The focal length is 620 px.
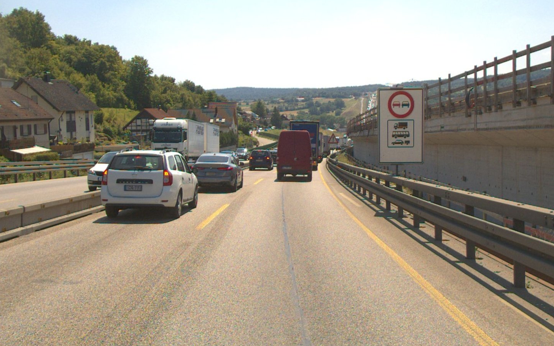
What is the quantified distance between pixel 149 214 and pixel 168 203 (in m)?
0.46

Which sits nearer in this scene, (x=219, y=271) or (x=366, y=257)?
(x=219, y=271)

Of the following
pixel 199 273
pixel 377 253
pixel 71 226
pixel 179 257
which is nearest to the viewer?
pixel 199 273

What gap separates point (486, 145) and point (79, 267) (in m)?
20.2

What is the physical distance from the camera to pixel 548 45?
16.4 metres

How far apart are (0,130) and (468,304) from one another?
7245 cm

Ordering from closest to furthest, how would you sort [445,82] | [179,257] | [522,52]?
[179,257] < [522,52] < [445,82]

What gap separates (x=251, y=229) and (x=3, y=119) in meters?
66.0

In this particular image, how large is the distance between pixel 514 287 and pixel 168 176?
817 cm

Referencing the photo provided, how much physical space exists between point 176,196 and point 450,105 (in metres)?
15.9

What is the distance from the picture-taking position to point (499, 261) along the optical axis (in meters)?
9.91

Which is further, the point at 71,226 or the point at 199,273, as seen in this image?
the point at 71,226

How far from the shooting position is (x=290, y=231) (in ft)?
40.2

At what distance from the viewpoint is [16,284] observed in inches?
289

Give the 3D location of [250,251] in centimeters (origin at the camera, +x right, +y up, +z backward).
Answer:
(-42, -118, -987)

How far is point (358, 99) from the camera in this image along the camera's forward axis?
668 inches

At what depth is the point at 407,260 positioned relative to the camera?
30.0 ft

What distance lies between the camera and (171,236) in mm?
11410

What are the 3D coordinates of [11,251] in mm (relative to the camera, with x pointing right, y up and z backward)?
(-4094, -1153, -9720)

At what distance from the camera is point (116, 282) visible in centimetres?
755

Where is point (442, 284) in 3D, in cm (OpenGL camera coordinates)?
(200, -129, -748)

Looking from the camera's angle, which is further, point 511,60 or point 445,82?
point 445,82

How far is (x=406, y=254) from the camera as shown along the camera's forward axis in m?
9.75
